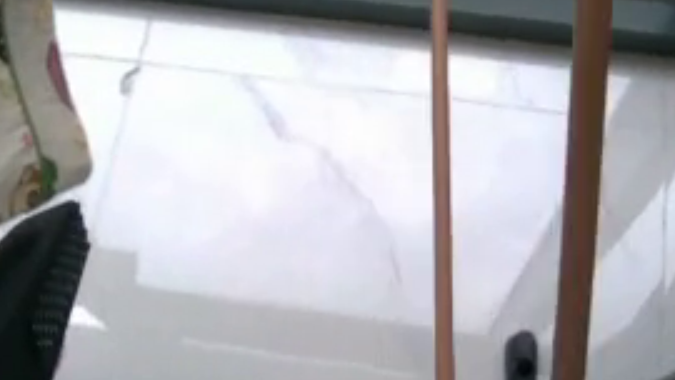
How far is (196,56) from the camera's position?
1.308 metres

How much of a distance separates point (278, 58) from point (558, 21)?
443mm

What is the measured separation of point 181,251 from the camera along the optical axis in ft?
3.780

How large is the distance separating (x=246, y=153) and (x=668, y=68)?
68.6 cm

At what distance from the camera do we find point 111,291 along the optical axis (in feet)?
3.678

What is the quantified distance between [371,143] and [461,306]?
28.9 centimetres

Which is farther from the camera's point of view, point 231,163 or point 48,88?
point 231,163

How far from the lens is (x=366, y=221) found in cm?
118.3

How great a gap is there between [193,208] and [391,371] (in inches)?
14.61

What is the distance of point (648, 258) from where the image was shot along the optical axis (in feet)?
3.807

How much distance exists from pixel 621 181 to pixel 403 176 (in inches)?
12.85

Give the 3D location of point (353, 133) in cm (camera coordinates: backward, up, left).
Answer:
(-125.0, 8.5, -2.6)

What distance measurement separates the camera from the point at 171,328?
1.099m

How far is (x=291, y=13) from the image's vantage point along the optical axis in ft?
4.412

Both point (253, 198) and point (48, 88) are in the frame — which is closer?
point (48, 88)

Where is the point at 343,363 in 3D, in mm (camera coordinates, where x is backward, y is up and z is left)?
(-1083, -236, -10)

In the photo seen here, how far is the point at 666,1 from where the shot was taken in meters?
1.300

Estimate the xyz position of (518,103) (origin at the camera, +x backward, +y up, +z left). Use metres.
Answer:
(-1.282, 0.134, -0.286)

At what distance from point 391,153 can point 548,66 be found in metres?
0.304

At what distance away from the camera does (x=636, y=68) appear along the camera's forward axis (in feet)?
4.290
